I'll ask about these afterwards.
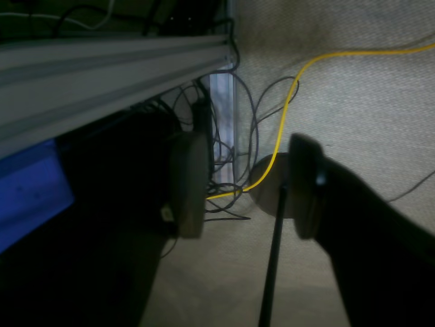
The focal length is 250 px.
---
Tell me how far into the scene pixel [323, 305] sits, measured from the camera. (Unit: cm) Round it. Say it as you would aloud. ninety-seven centimetres
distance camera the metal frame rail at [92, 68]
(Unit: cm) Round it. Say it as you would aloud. twenty-three centimetres
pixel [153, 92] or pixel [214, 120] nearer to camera pixel [153, 92]
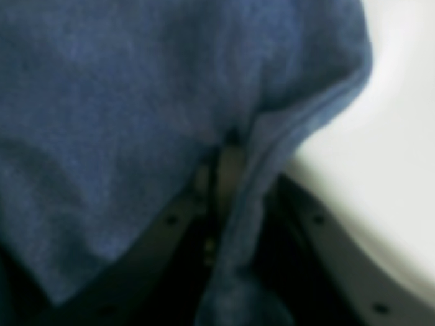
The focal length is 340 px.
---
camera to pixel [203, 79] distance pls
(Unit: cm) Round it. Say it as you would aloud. eleven centimetres
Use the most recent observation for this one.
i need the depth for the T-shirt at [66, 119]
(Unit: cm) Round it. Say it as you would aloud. fourteen centimetres
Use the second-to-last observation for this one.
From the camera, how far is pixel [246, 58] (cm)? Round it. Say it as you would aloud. sixty-three centimetres
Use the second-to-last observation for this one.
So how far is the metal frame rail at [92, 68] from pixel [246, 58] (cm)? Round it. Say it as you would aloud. forty-nine centimetres
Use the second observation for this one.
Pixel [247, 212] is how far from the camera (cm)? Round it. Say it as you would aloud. nine centimetres
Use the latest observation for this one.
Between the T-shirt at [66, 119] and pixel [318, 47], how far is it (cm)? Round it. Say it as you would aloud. ten centimetres
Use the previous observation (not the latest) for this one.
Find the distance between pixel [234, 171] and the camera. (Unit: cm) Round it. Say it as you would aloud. seventy-nine centimetres
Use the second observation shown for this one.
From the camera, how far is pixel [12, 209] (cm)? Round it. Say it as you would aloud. fourteen centimetres
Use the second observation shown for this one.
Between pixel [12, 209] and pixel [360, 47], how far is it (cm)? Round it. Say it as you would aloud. fourteen centimetres
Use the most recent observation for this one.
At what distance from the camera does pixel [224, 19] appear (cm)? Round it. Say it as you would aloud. eleven centimetres
